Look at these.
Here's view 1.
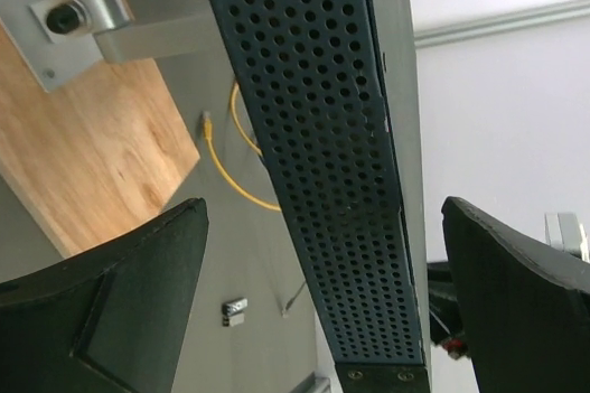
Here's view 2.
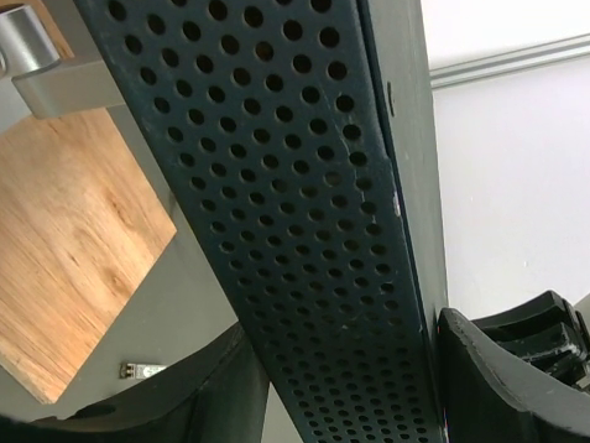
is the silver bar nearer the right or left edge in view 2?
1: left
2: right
1
